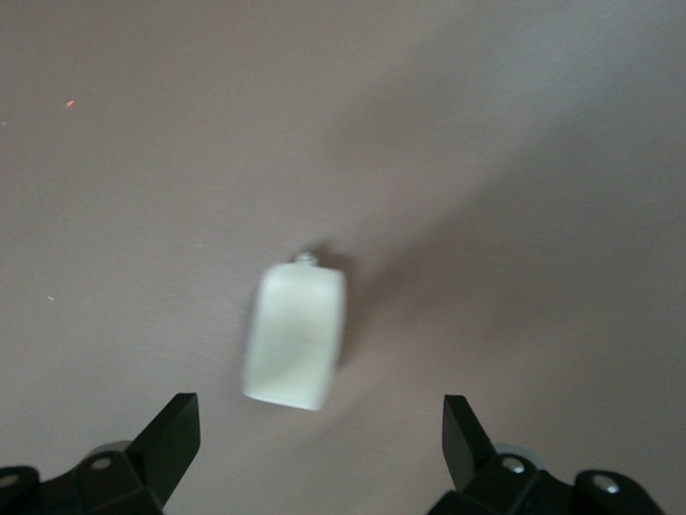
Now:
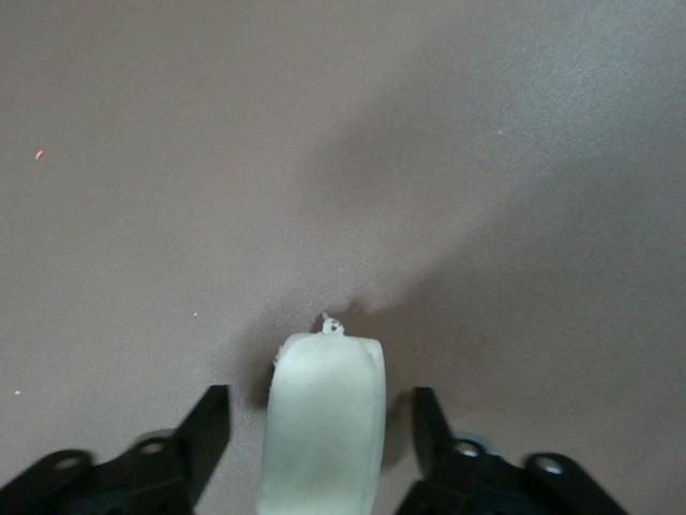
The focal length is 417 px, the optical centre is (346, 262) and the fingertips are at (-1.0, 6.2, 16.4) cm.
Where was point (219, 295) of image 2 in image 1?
[217, 232]
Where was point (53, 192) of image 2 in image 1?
[81, 137]
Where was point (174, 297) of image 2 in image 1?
[180, 231]
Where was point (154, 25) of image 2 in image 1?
[172, 3]
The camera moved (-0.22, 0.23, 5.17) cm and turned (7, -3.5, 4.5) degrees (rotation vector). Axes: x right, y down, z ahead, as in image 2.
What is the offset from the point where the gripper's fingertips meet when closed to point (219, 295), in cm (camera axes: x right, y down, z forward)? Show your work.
Same point in image 1: (217, 232)
Lens distortion: small
Corrected for the turn = (217, 232) rotated by (-7, 3.5, -4.5) degrees = (244, 292)
Disparity in x = 244 - 219 = 25 px
Pixels from centre = 244 - 346 = -102 px
Depth = (focal length · move right - pixels from centre · move ahead) / disparity = (417 · (-0.22) - (-102) · 5.17) / 25 = (-91.74 - (-527.34)) / 25 = 435.6 / 25 = 17.4 cm
Right of the camera = (x - centre x) · depth / focal length = (219 - 346) · 17.4 / 417 = -5.3 cm
Down from the camera = (y - centre y) · depth / focal length = (295 - 262) · 17.4 / 417 = 1.4 cm
Offset = (right, down, depth) - fingertips = (-5.3, 1.4, 17.4) - (-1.0, 6.2, 16.4) = (-4.3, -4.8, 1.0) cm
Is that point where the fingertips would close? no
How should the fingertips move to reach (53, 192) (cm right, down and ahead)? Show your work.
Same point in image 1: (81, 137)
Lens distortion: small
Corrected for the turn = (81, 137) rotated by (-7, 3.5, -4.5) degrees = (115, 213)
Disparity in x = 115 - 53 = 62 px
Pixels from centre = 115 - 346 = -231 px
Depth = (focal length · move right - pixels from centre · move ahead) / disparity = (417 · (-0.22) - (-231) · 5.17) / 62 = (-91.74 - (-1194.27)) / 62 = 1102.53 / 62 = 17.8 cm
Right of the camera ≈ -12.7 cm
Down from the camera ≈ -3.0 cm
Offset = (right, down, depth) - fingertips = (-12.7, -3.0, 17.8) - (-1.0, 6.2, 16.4) = (-11.7, -9.2, 1.4) cm
Is that point where the fingertips would close? no
